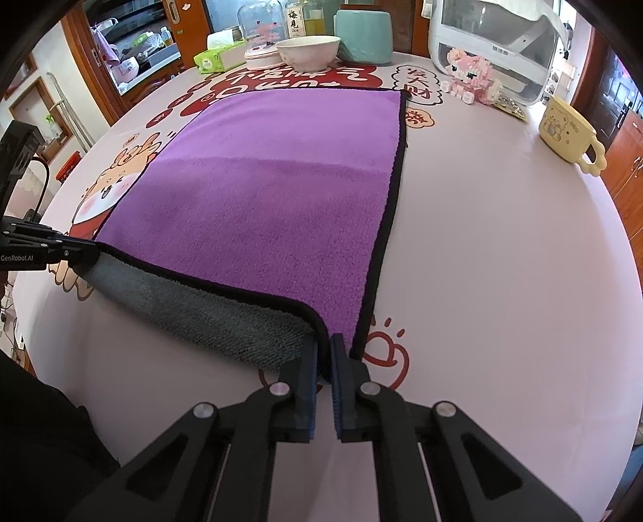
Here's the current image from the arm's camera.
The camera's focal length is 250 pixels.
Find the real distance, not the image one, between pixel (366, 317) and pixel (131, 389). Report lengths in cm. About 17.5 centimetres.
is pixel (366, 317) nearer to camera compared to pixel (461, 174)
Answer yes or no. Yes.
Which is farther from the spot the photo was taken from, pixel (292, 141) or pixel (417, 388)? Pixel (292, 141).
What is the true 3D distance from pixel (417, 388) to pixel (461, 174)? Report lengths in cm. About 18.3 centimetres.
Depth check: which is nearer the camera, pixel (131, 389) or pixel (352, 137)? Pixel (131, 389).
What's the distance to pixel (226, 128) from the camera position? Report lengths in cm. About 23.4 centimetres.
